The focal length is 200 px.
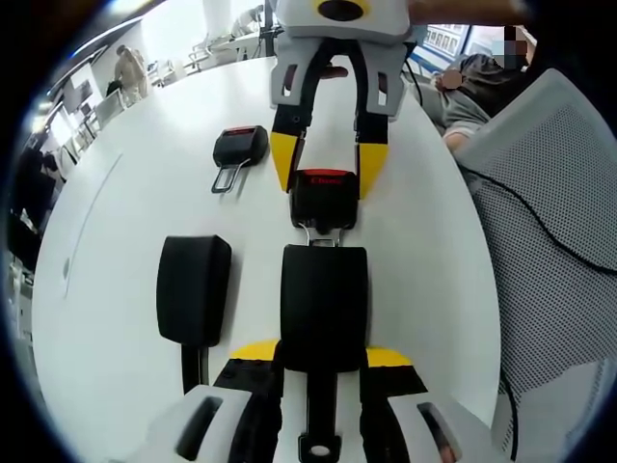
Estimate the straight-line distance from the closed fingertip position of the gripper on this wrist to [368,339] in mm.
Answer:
34

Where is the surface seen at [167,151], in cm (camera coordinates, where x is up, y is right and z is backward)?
(13.3, -21.0, -20.7)

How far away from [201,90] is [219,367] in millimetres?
502

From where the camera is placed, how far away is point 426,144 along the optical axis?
8.37 inches

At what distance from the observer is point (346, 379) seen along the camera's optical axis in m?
0.115

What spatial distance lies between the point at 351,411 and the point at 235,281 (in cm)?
12.6

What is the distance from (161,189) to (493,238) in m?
0.377

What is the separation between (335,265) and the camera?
0.377ft

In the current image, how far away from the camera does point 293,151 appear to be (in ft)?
0.467

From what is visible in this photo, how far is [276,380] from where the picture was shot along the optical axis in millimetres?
73

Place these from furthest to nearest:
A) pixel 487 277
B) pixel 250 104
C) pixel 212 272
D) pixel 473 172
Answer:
pixel 250 104 > pixel 473 172 > pixel 487 277 > pixel 212 272

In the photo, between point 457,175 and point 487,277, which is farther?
point 457,175

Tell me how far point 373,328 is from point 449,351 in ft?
0.231

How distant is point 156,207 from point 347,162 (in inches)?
8.24

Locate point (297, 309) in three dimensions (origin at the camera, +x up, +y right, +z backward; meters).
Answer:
(-0.034, -0.011, -0.109)

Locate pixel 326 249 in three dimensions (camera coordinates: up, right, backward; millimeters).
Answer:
(-1, 5, -119)

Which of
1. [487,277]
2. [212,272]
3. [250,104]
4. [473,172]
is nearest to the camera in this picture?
[212,272]

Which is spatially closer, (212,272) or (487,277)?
(212,272)

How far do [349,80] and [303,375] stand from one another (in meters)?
0.439

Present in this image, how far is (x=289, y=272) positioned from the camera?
11.6 cm

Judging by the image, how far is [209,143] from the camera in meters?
0.207

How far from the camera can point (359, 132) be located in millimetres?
129

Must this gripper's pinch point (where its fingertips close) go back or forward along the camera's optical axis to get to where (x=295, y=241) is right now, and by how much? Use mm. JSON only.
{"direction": "forward", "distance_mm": 40}

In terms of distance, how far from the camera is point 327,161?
0.624ft

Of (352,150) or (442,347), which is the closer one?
(442,347)

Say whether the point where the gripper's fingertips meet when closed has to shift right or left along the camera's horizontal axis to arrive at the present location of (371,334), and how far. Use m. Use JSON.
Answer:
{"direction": "right", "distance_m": 0.034}

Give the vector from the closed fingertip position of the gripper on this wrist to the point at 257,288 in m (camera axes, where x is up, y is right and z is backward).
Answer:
(0.029, -0.046, -0.024)
